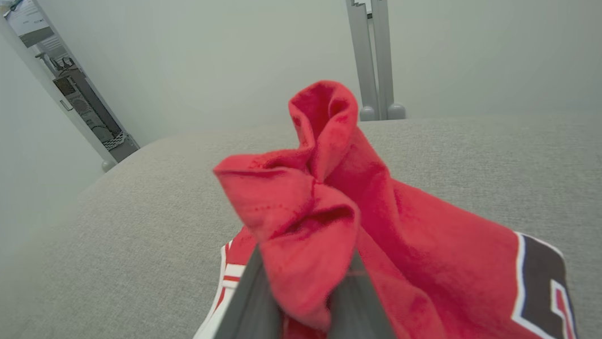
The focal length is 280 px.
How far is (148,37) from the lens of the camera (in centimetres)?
78.7

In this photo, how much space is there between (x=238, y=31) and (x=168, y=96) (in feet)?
1.223

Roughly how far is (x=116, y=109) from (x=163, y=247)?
0.988m

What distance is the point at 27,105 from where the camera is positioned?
2.293 ft

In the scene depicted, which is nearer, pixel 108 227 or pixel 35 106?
pixel 108 227

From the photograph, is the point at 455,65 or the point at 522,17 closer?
the point at 522,17

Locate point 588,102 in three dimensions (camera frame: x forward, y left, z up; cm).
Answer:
(53.6, -56.2, 13.2)

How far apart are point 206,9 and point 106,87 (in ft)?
1.851

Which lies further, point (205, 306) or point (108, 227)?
point (108, 227)

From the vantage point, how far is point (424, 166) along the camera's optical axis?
284mm

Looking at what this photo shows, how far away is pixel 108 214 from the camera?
380mm

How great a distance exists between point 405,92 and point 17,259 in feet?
2.526

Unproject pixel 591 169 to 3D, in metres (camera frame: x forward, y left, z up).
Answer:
(0.229, -0.243, 0.000)

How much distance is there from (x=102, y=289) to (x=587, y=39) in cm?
81.4

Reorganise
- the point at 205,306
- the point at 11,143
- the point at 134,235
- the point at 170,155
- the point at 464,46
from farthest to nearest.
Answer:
the point at 11,143 > the point at 464,46 > the point at 170,155 > the point at 134,235 > the point at 205,306

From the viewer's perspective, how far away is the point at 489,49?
0.543m

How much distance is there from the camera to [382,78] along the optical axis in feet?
2.150

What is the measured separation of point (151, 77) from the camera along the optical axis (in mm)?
887

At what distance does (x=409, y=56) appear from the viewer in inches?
23.77

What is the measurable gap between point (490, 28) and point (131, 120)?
45.18 inches

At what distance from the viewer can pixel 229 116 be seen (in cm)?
88.1

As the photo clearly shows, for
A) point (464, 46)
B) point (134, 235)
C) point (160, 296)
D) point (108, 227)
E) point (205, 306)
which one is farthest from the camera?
point (464, 46)

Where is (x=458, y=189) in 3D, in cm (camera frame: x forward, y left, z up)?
(24.7, -13.7, -1.8)
